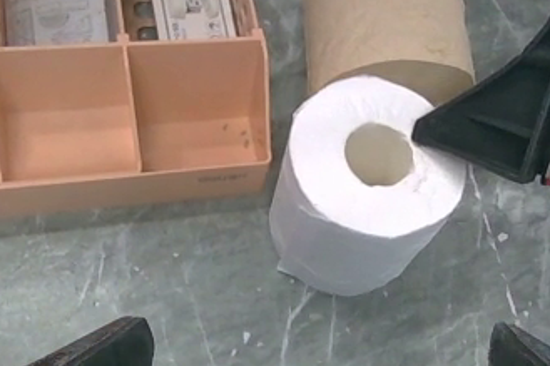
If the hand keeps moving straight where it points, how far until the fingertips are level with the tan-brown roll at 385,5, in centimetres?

31.1 cm

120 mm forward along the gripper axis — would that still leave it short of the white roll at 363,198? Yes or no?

yes

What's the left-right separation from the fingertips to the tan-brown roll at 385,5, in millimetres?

21 mm right

